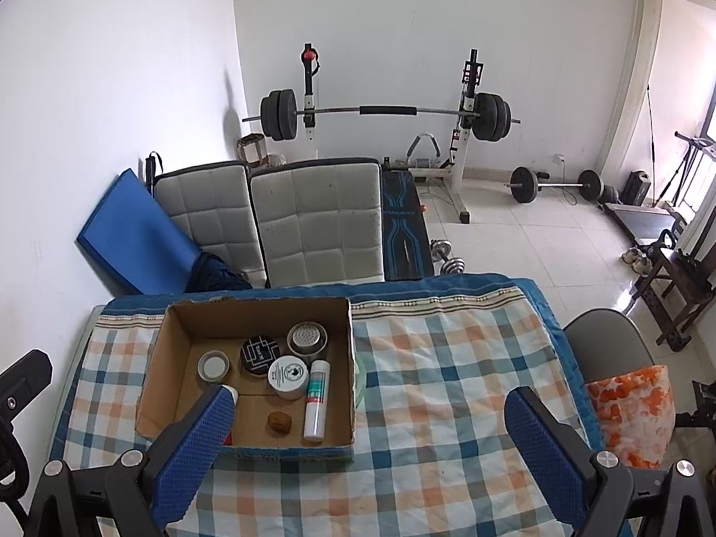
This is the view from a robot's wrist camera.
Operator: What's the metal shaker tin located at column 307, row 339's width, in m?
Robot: 0.068 metres
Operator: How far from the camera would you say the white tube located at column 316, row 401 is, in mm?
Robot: 482 millimetres
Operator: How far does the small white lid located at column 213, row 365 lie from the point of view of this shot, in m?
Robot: 0.519 metres
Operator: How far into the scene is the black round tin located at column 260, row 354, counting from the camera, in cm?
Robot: 53.9 centimetres
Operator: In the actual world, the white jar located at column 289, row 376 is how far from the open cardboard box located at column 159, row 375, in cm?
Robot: 22.4 centimetres
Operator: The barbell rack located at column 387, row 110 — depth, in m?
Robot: 1.648 metres
